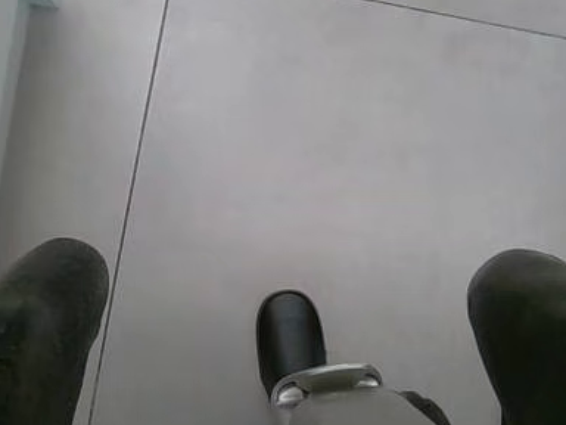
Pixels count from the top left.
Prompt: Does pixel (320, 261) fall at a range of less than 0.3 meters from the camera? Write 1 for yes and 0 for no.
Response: 0

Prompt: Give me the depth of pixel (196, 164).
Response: 0.634 meters

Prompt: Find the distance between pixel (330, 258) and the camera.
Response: 0.639 meters

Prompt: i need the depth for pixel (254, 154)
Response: 0.638 meters

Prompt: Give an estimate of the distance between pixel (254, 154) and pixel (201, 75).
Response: 0.099 meters

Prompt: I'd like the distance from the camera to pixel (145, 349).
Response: 0.622 meters

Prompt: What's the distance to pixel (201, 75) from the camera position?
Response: 0.639 meters

